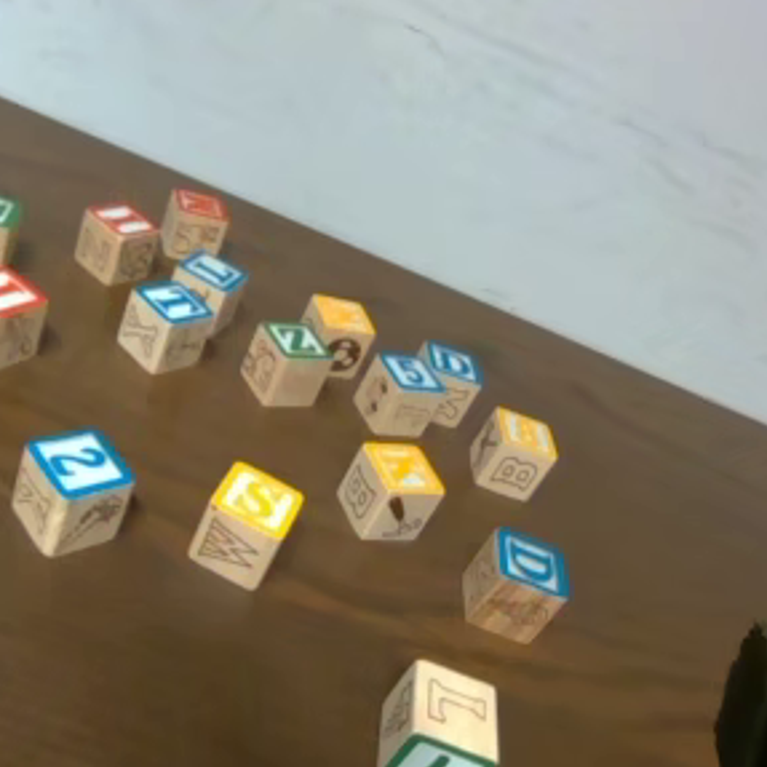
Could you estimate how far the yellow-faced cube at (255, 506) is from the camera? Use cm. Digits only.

31.9

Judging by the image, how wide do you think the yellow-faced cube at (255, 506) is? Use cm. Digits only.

2.8

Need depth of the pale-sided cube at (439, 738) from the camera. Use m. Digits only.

0.271

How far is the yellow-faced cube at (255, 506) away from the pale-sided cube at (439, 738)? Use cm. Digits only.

10.3

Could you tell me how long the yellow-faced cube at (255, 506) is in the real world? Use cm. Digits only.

4.1

